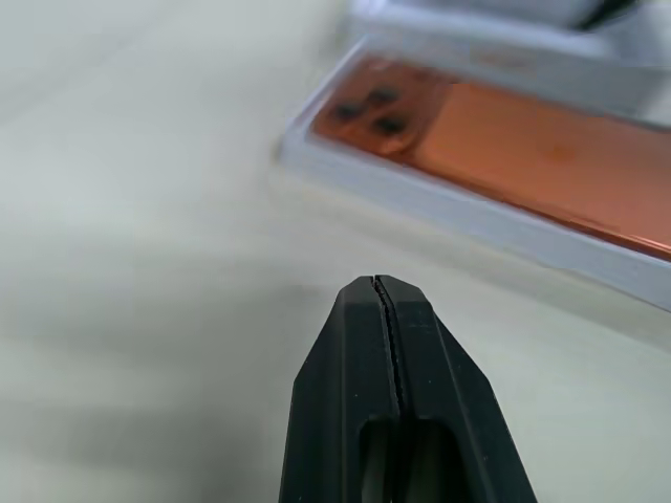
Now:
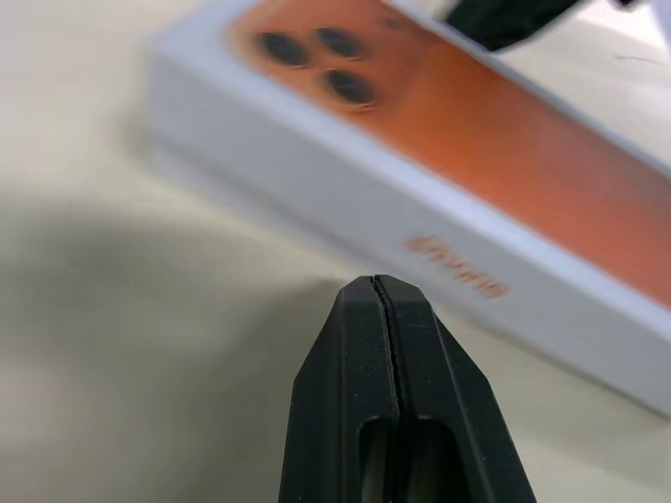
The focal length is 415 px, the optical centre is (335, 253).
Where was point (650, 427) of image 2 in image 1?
out of view
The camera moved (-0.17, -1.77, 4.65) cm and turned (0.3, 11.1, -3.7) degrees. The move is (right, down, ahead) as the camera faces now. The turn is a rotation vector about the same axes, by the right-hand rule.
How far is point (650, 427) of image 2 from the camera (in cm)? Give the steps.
Match in image 1: out of view, so can't triangulate
Depth ≈ 12.5 cm
